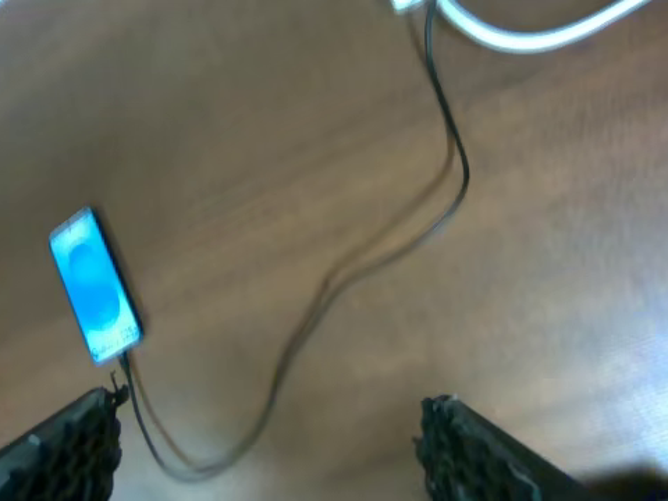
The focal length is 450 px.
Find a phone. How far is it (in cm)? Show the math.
Location: (105, 311)
Edge pixels: (69, 220), (121, 351)
Size in pixels = sqrt((121 - 69)**2 + (351 - 220)**2) = 141 px
Physical size ~ 16.3 cm
Depth = focal length * physical size / size in pixels = 450 * 16.3 / 141 = 52.0 cm
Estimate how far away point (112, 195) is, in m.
0.509
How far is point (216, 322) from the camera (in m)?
0.452
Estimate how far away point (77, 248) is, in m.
0.512
